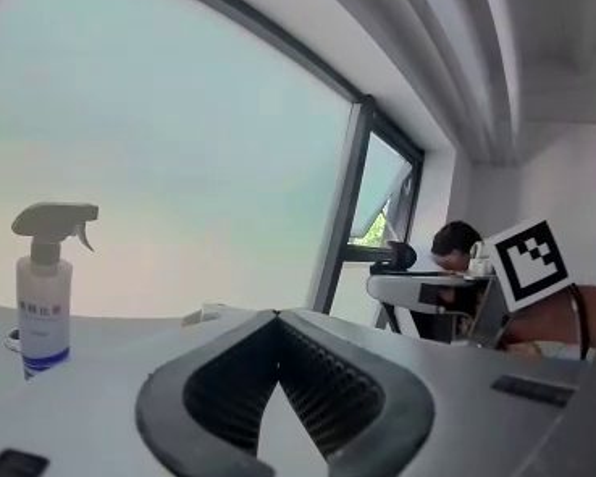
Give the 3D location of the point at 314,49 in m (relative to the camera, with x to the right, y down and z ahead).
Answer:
(0.086, -0.822, 0.873)

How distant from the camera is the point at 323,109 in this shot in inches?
43.18

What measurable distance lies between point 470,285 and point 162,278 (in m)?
0.863

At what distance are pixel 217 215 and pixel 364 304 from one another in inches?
50.56

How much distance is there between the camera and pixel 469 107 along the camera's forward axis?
1.300m

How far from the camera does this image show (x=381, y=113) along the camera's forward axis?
4.355 feet

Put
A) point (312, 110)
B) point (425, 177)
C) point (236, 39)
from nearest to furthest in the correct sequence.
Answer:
point (236, 39) → point (312, 110) → point (425, 177)

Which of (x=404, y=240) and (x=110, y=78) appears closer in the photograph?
(x=110, y=78)

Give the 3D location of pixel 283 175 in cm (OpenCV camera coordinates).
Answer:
(-6.2, -27.2, 102.7)

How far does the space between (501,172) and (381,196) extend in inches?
57.66

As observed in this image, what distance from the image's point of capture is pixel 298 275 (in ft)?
4.054

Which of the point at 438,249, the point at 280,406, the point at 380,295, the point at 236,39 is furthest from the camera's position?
the point at 438,249

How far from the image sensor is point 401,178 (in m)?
1.805

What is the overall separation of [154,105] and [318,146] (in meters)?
0.760

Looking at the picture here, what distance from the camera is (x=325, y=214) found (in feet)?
4.149

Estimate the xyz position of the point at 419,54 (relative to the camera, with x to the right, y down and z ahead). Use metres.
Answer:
(0.655, -0.921, 0.978)

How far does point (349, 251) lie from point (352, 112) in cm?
76.9

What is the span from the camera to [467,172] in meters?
2.019

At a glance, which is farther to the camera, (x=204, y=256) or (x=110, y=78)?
(x=204, y=256)

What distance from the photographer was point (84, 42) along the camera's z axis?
1.354ft

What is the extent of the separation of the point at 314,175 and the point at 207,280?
67.8 centimetres

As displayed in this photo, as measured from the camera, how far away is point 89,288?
2.059 ft

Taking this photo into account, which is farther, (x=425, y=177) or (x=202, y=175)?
(x=425, y=177)
